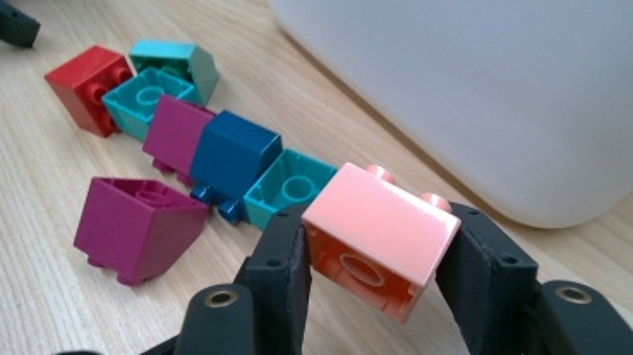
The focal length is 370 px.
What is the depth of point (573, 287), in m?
0.07
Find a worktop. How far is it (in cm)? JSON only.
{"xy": [31, 283], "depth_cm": 14.5}
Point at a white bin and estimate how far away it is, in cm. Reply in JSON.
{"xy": [513, 95], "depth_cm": 12.5}
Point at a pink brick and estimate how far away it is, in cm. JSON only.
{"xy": [379, 235], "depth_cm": 8.4}
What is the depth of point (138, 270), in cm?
13.4
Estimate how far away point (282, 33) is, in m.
0.26
